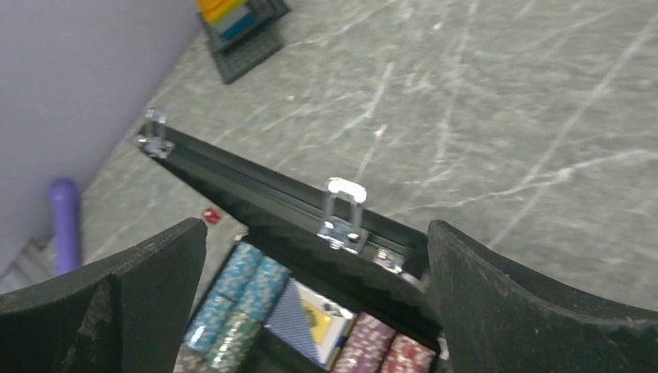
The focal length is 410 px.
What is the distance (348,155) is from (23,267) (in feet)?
2.087

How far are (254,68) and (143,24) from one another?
10.51 inches

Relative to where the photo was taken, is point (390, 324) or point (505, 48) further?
point (505, 48)

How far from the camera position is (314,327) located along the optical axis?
1.482 ft

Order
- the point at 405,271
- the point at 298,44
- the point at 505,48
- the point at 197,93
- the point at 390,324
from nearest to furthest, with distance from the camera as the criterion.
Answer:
1. the point at 405,271
2. the point at 390,324
3. the point at 505,48
4. the point at 298,44
5. the point at 197,93

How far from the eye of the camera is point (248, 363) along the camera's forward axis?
48.0 centimetres

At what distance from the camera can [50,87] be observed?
0.705 m

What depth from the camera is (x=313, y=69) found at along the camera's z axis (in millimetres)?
671

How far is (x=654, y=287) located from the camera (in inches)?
14.84

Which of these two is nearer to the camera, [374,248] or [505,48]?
[374,248]

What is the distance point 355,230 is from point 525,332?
0.169 meters

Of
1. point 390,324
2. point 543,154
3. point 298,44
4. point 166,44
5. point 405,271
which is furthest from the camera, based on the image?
point 166,44

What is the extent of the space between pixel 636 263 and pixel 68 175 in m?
0.891

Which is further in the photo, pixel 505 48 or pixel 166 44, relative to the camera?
pixel 166 44

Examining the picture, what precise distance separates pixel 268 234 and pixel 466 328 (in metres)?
0.422

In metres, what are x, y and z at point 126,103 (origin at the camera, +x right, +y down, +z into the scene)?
(-0.412, -0.168, 0.820)

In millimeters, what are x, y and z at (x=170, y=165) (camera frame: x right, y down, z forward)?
(-140, -18, 359)

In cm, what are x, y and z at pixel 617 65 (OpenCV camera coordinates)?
(34.4, -14.5, 47.7)

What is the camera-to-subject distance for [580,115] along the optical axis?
470 mm

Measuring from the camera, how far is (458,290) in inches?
4.33

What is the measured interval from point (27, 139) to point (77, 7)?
246mm

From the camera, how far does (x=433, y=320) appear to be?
398mm

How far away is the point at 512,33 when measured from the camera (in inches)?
21.74
